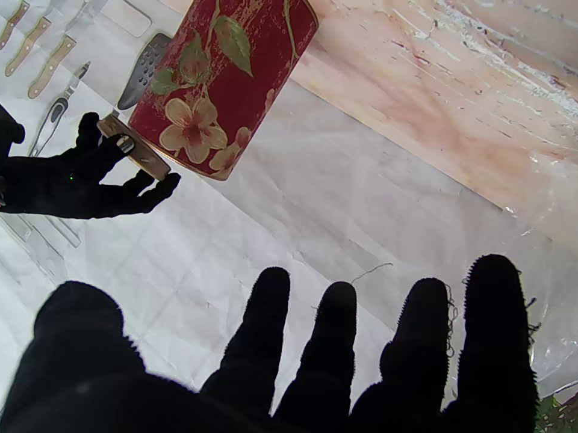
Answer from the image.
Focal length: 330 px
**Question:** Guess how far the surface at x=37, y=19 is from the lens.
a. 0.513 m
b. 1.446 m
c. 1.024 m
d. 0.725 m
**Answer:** d

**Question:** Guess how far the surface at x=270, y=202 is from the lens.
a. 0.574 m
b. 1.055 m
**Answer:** a

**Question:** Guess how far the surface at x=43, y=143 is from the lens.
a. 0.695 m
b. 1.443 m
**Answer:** a

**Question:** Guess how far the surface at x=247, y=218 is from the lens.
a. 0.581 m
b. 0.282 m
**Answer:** a

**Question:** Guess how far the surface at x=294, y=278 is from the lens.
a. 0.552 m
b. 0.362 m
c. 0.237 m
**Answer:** a

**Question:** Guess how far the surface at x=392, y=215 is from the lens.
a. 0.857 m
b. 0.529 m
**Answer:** b

